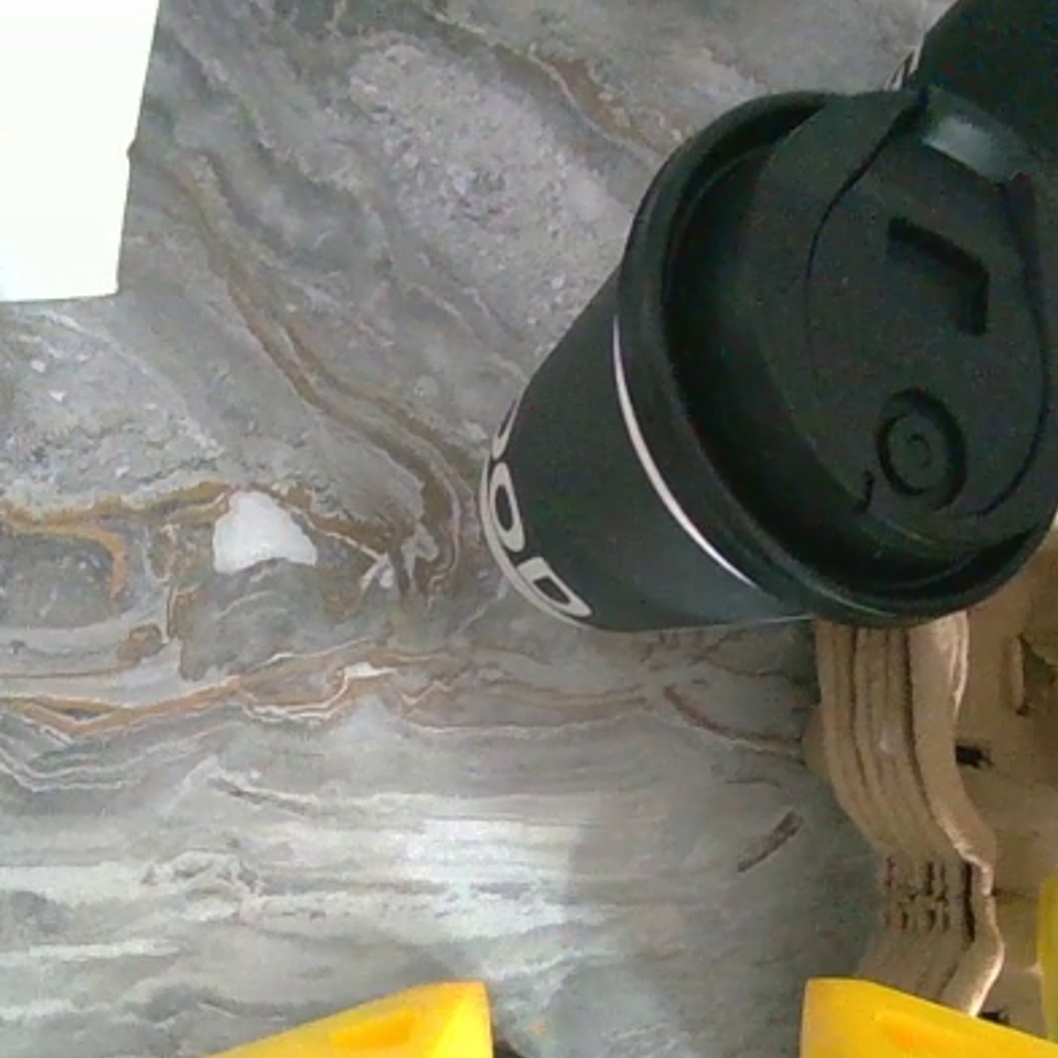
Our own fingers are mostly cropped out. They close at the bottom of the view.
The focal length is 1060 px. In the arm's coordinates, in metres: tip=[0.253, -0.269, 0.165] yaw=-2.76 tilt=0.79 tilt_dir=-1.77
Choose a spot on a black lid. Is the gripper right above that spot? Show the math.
Black lid: at (852, 267)
Spot straight below the gripper: (302, 931)
Error right in the image ≈ 0.047 m
Error up in the image ≈ 0.101 m
Image right, in the arm's axes = (cos(yaw), sin(yaw)) = (cos(-2.76), sin(-2.76)) = (-0.928, -0.372)
Image up, in the arm's axes = (-sin(yaw), cos(yaw)) = (0.372, -0.928)
Move = error right · image right + error up · image up = 0.047 · (-0.928, -0.372) + 0.101 · (0.372, -0.928) = (-0.006, -0.111) m
Goal = tip + move = (0.253, -0.269) + (-0.006, -0.111) = (0.247, -0.380) m
Distance to move = √((-0.006)² + (-0.111)²) = 0.111 m
Lined up (within 0.02 m)? 0.111 ≥ 0.02, so no
